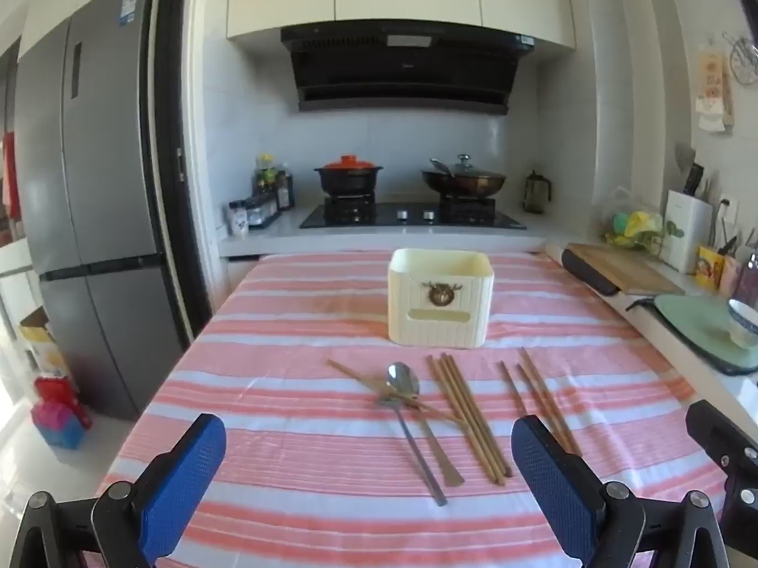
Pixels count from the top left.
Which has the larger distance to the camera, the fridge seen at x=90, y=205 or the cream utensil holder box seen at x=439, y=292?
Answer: the fridge
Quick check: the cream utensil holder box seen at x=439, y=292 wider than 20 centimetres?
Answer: no
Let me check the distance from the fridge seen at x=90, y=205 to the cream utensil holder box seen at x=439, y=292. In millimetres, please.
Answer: 1166 millimetres
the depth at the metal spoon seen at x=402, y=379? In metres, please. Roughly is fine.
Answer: 0.45 metres
